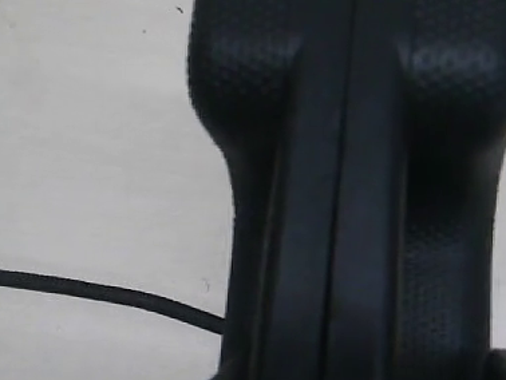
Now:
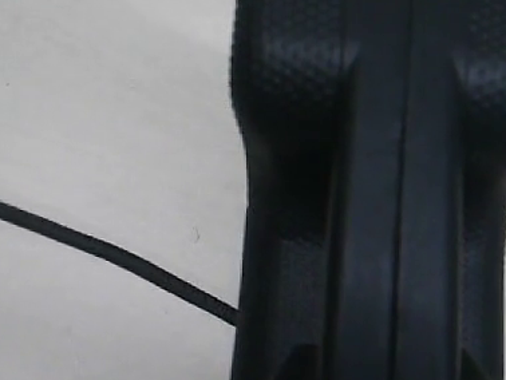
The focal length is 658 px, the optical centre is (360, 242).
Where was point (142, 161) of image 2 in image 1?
[141, 206]
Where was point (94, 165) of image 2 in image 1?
[97, 220]
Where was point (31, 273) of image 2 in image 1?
[60, 336]
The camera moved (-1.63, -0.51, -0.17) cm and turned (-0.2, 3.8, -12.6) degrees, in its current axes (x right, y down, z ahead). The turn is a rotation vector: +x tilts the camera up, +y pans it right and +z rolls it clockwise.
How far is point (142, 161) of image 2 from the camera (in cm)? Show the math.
Match in image 1: (141, 206)
Lens distortion: small
Corrected for the turn = (141, 206) rotated by (0.2, -3.8, 12.6) degrees = (105, 150)
Parallax in x = 105 - 142 = -37 px
Pixels from centre = 105 - 360 = -255 px
Depth = (focal length * move right - pixels from centre * move ahead) / parallax = (658 * (-1.63) - (-255) * (-0.17)) / (-37) = (-1072.54 - 43.35) / (-37) = -1115.89 / (-37) = 30.2 cm
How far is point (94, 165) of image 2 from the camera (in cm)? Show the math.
Match in image 1: (97, 220)
Lens distortion: small
Corrected for the turn = (97, 220) rotated by (0.2, -3.8, 12.6) degrees = (57, 154)
Parallax in x = 57 - 94 = -37 px
Pixels from centre = 57 - 360 = -303 px
Depth = (focal length * move right - pixels from centre * move ahead) / parallax = (658 * (-1.63) - (-303) * (-0.17)) / (-37) = (-1072.54 - 51.51) / (-37) = -1124.05 / (-37) = 30.4 cm
